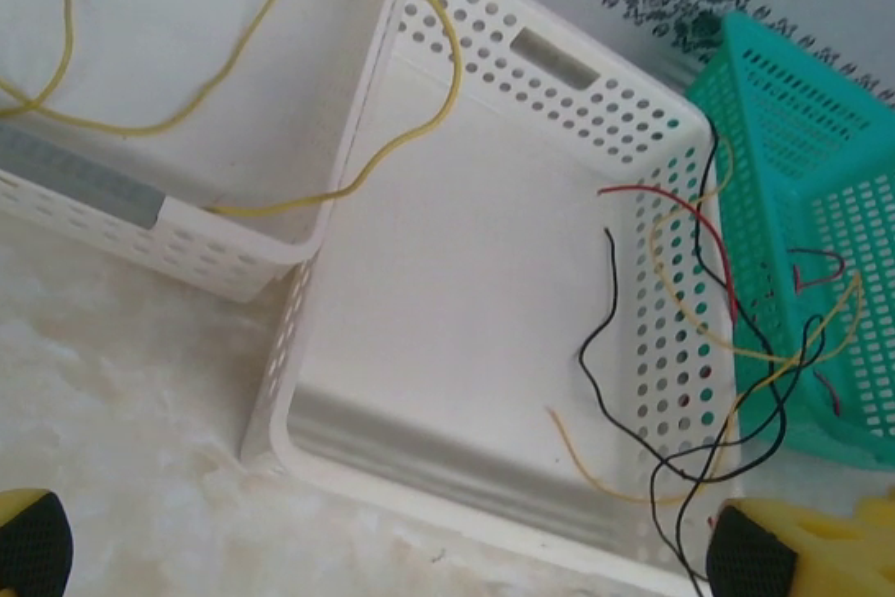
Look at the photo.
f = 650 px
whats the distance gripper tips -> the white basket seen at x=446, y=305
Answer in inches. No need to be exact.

~12in

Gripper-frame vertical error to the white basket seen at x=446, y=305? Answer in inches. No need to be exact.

down 4in

